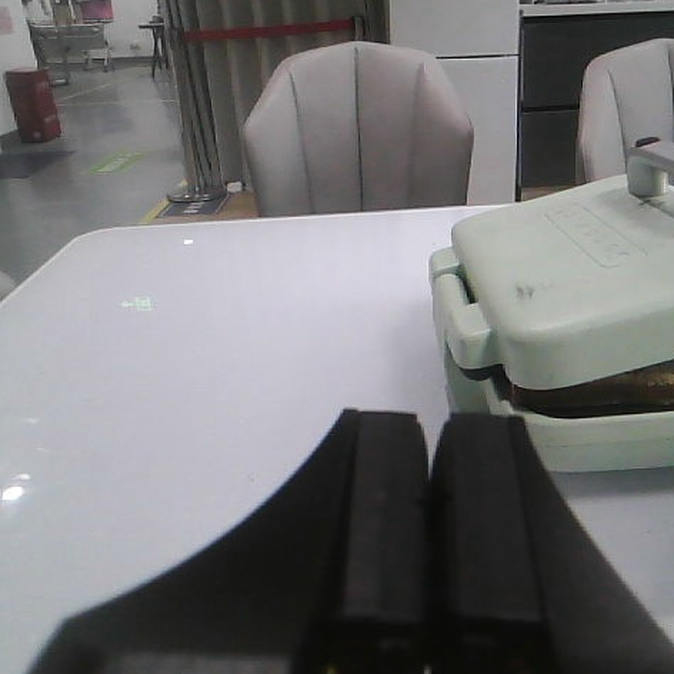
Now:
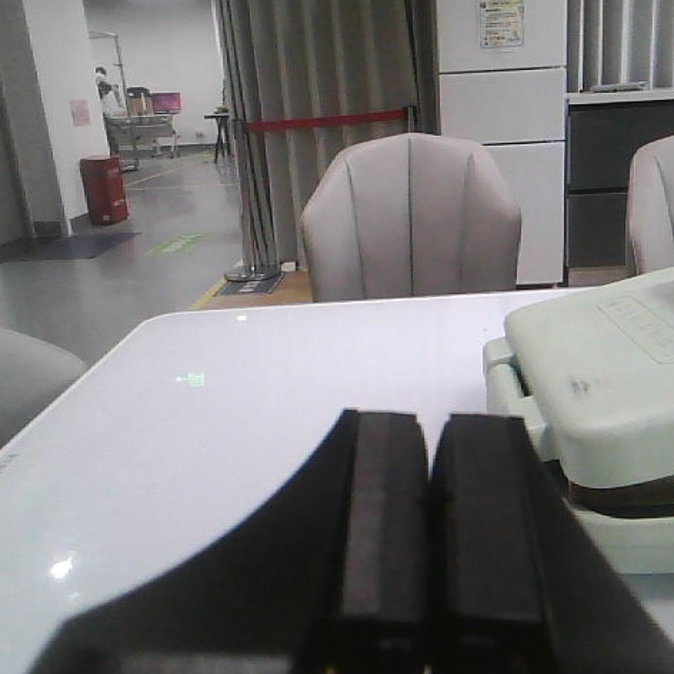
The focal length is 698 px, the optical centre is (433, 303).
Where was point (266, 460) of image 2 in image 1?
[208, 375]
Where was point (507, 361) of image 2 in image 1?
[453, 271]
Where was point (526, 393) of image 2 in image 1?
[471, 300]
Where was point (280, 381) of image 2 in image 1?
[222, 297]
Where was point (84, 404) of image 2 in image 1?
[14, 323]
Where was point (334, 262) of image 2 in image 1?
[280, 177]
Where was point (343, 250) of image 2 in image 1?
[289, 166]
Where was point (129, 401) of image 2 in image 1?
[61, 319]
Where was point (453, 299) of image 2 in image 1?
[402, 213]
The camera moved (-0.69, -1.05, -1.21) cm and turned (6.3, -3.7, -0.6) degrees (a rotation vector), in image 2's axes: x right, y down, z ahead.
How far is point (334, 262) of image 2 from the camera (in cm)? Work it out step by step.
Match in image 1: (280, 177)
Lens distortion: small
With the camera's turn undone = (280, 177) rotated by (-6.3, 3.7, 0.6) degrees = (329, 255)
Parallax in y = 255 − 262 = -7 px, too small to triangulate
Depth by eye ≈ 155.7 cm
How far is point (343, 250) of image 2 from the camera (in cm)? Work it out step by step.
Match in image 1: (289, 166)
Lens distortion: small
With the camera's turn undone = (289, 166) rotated by (-6.3, 3.7, 0.6) degrees = (338, 244)
Parallax in y = 244 − 250 = -6 px, too small to triangulate
Depth by eye ≈ 157.5 cm
